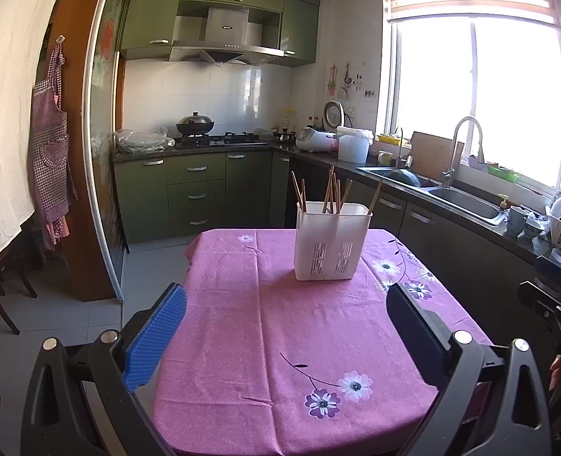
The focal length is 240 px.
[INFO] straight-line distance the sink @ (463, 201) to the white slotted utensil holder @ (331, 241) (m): 1.03
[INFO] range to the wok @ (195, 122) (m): 1.68
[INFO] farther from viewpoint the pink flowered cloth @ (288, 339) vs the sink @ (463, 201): sink
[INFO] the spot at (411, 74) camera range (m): 1.35
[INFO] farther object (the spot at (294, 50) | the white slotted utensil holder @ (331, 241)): spot at (294, 50)
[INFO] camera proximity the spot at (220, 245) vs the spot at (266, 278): spot at (266, 278)
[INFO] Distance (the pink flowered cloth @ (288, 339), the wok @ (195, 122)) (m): 1.78
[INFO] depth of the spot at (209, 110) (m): 2.03
